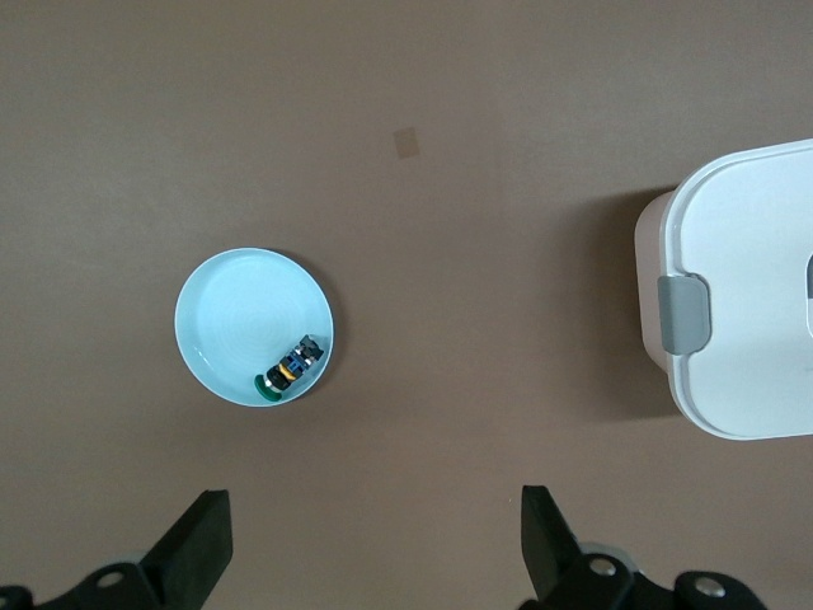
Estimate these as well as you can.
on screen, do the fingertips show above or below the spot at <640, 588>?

Above

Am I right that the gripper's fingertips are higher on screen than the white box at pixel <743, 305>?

No

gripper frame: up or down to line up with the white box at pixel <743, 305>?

Up

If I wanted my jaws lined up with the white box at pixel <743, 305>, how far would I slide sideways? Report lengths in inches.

Right 10.9 in

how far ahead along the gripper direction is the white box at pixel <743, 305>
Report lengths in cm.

23.0 cm

